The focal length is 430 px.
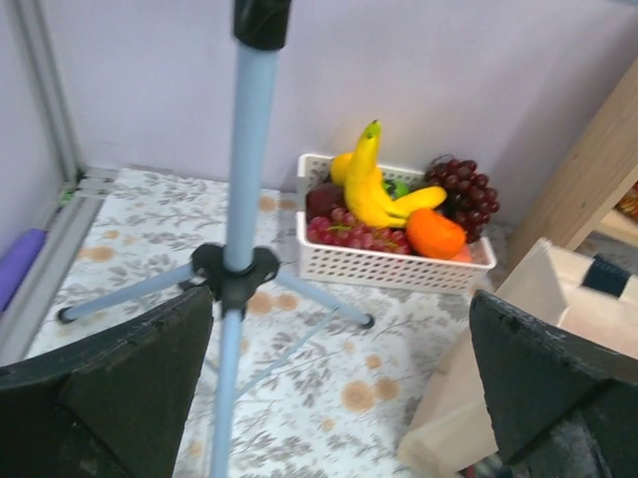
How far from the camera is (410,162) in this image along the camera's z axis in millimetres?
725

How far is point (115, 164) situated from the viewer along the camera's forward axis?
731 millimetres

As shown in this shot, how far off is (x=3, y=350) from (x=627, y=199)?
30.07 inches

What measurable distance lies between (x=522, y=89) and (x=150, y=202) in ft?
1.949

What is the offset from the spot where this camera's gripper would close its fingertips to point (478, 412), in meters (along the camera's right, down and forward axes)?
(0.133, 0.131, 0.213)

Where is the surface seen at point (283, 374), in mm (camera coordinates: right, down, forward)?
(-43, 167, 526)

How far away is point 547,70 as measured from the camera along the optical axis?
23.65 inches

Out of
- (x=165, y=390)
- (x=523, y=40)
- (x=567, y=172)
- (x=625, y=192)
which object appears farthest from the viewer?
(x=567, y=172)

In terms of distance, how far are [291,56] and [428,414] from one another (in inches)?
19.20

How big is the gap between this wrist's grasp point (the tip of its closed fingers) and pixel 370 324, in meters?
0.458

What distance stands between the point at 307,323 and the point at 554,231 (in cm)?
37.5

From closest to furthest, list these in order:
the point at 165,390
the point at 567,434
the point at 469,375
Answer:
the point at 567,434 < the point at 165,390 < the point at 469,375

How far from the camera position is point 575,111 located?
646 mm

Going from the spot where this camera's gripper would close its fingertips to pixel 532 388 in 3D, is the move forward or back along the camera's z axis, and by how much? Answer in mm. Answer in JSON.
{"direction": "back", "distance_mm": 55}

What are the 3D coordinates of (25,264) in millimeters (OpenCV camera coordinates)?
(-385, 34, 582)

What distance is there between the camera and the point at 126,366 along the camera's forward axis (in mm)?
93

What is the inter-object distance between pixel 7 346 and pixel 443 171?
0.623 metres

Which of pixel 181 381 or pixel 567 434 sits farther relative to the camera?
pixel 181 381

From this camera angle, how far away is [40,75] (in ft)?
1.944

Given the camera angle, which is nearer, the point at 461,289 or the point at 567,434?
the point at 567,434

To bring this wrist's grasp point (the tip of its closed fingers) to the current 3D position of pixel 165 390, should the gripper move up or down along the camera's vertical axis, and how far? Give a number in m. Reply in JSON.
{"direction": "down", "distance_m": 0.019}

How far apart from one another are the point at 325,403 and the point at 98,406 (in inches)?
18.15

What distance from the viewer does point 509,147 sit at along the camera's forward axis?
27.56 inches

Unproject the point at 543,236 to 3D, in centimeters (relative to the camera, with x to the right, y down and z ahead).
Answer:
(34.2, -0.4, 63.0)

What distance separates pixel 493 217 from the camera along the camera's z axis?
0.813 m

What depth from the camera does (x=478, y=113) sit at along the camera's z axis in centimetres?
65.4

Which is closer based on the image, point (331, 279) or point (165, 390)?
point (165, 390)
